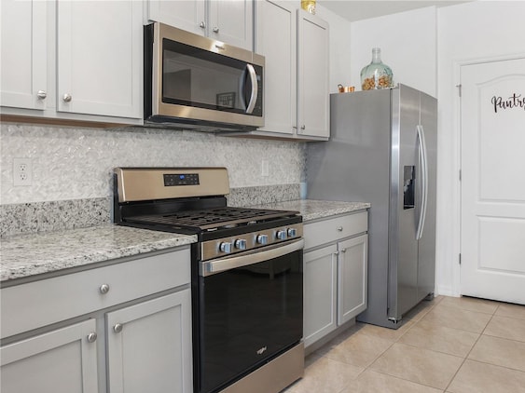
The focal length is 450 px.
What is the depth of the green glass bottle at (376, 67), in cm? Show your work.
Edge pixels: (376, 47), (376, 89)
Actual size: about 32.3 cm
Apparent size = 89 - 47 = 42 px
Depth = focal length * actual size / apparent size = 450 * 32.3 / 42 = 346.1 cm
